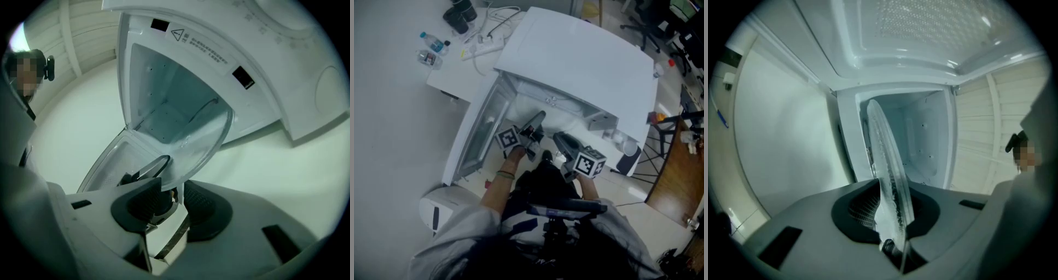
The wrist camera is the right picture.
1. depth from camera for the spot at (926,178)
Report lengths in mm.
Its depth is about 245 millimetres.
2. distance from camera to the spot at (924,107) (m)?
0.212 metres or so.
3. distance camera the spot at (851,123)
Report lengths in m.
Estimated at 0.121 metres.
